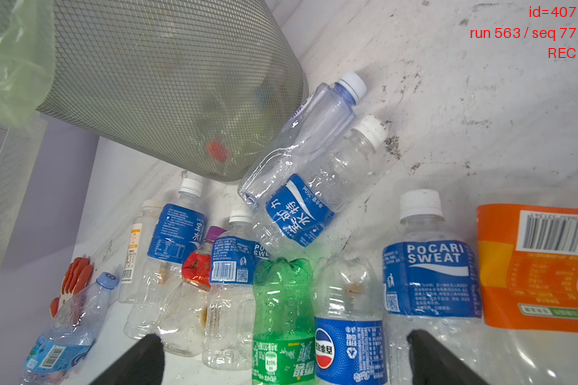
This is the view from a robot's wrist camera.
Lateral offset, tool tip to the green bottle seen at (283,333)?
right by 0.3 centimeters
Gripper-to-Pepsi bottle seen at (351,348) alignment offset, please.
right by 5.3 centimeters / down by 9.5 centimeters
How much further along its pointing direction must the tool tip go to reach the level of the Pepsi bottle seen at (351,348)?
6.3 centimeters
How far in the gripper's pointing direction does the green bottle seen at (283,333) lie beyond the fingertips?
9.1 centimeters
